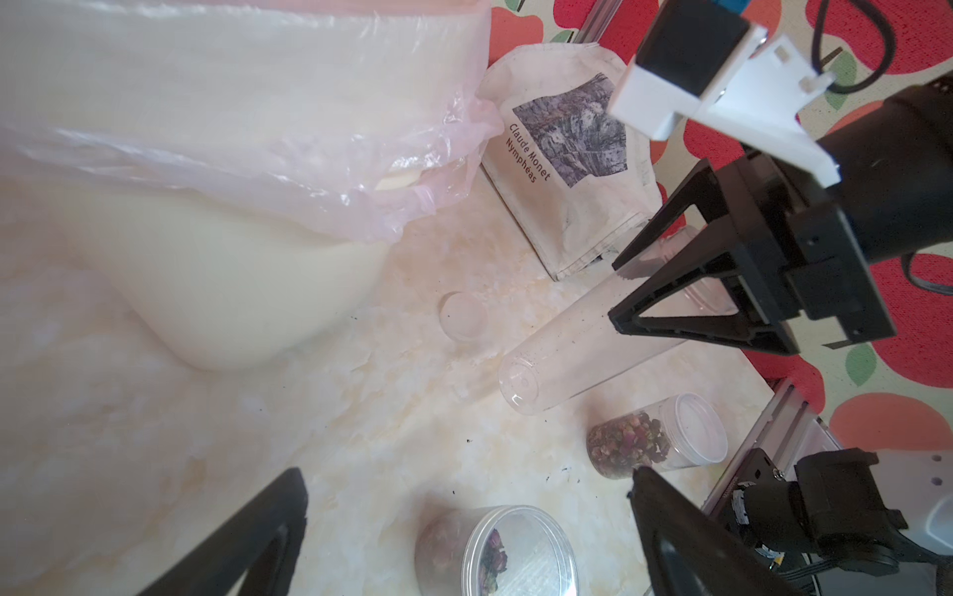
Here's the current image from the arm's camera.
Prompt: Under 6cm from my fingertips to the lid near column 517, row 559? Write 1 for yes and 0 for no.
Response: 0

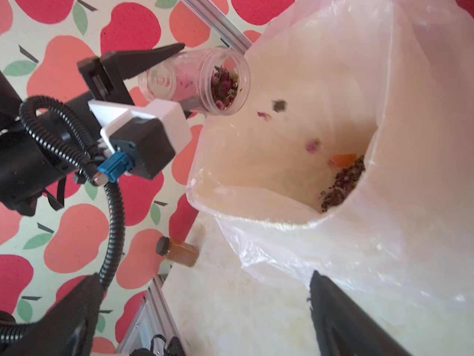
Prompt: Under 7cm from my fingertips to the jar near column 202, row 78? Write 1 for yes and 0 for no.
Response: 0

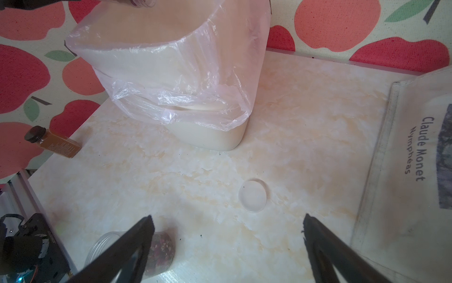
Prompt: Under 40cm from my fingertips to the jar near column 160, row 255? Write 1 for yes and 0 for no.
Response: 1

